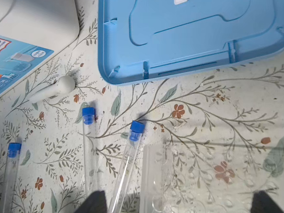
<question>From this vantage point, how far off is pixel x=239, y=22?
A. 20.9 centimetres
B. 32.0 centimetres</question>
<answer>A</answer>
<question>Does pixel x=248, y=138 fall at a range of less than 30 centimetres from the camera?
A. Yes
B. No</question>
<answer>A</answer>
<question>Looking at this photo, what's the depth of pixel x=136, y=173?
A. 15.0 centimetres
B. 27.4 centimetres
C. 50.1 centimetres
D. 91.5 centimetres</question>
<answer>B</answer>
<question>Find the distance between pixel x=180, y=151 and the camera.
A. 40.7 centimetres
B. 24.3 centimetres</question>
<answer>B</answer>
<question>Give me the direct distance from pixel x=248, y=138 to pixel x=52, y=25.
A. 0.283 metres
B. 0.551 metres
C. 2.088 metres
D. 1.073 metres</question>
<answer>A</answer>
